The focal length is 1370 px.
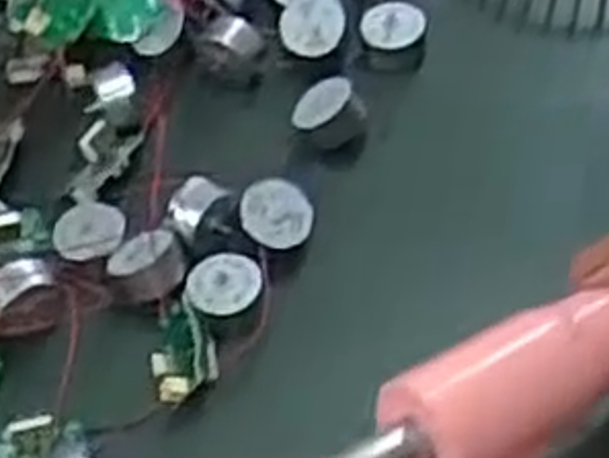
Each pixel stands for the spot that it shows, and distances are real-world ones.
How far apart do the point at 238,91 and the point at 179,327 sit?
4.45 inches

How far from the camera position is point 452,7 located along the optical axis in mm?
508

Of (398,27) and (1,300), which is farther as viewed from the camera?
(398,27)

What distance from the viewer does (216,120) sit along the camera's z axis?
1.628ft

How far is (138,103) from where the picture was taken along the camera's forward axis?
0.479m

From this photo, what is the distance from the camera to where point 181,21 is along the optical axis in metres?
0.495

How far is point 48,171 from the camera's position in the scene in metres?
0.518

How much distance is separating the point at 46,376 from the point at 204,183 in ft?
0.264

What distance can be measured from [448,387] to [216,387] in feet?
0.349

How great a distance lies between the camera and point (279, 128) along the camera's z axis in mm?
493

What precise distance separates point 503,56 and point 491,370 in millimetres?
181

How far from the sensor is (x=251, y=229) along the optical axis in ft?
1.444

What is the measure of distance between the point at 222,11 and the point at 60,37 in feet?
0.201

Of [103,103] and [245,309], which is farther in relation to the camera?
[103,103]

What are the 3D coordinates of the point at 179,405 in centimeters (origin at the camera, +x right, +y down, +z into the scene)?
(-3.8, 5.3, 41.4)

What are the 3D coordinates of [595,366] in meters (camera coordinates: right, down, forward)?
(0.074, 0.035, 0.347)

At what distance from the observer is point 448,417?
1.087 ft

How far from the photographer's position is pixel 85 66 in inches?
19.60

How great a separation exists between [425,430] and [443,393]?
0.010m

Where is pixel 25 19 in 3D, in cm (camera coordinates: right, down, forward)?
(-9.6, -7.2, 47.0)
